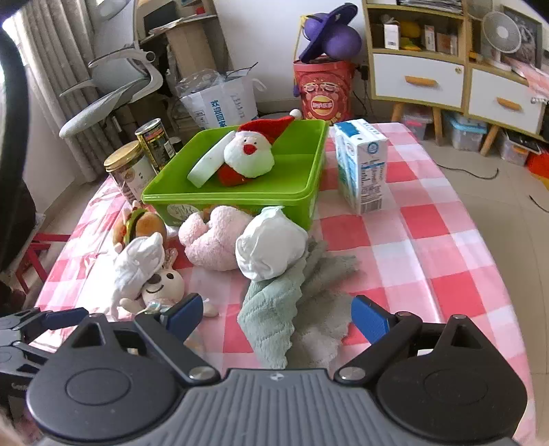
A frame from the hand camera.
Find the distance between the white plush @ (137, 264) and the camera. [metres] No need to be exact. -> 0.24 m or so.
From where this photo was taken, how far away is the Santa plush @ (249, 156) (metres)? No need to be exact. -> Its depth is about 0.36 m.
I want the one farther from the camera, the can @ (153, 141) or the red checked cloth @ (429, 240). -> The can is the farther one.
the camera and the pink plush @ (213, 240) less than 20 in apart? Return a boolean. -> true
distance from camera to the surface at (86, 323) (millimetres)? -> 69 mm from the camera.
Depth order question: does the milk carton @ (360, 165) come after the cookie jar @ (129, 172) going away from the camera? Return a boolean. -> false
